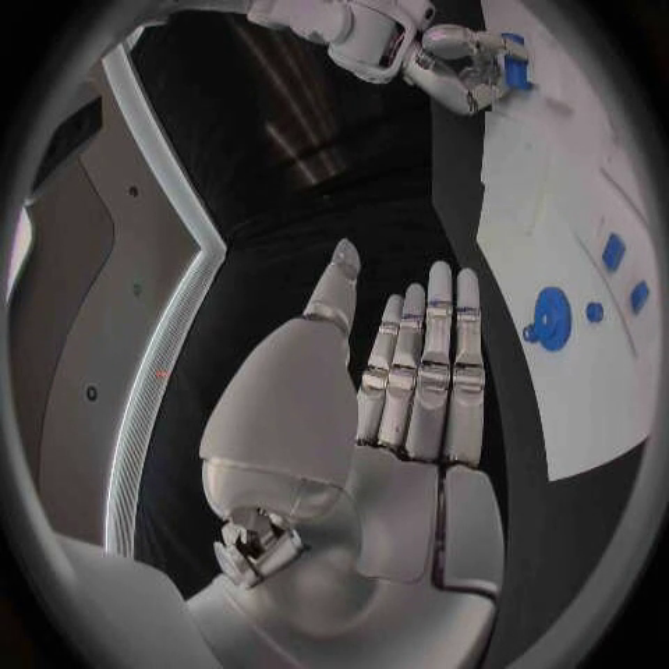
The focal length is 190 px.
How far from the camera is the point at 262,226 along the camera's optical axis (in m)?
1.413

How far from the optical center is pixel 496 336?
0.925ft

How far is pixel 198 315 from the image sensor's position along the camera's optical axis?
4.471 ft

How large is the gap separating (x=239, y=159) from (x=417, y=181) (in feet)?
4.098

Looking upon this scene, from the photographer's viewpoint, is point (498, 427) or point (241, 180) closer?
point (498, 427)

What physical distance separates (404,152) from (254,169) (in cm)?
103.0

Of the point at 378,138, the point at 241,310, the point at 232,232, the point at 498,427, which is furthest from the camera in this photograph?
the point at 232,232

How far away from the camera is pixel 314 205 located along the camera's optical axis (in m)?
1.205

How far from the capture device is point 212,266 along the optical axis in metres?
1.530

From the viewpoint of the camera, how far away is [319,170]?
3.356 ft

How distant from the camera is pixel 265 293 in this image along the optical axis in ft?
3.612

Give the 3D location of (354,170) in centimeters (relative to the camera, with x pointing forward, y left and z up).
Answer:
(97.3, -11.2, 80.2)

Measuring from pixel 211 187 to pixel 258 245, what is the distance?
2.249 feet

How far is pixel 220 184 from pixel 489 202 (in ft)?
5.947

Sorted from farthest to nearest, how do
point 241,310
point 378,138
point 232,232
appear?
point 232,232 → point 241,310 → point 378,138

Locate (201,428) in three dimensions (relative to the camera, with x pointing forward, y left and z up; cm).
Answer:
(83.3, 74.0, -40.8)

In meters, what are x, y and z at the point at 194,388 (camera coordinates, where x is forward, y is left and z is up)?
(1.010, 0.926, -0.273)

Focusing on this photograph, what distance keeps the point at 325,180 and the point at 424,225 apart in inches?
25.89

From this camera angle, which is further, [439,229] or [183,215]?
[183,215]

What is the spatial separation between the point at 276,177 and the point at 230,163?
431 mm

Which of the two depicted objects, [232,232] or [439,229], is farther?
[232,232]

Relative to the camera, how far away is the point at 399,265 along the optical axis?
2.743 ft

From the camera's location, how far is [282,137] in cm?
90.9
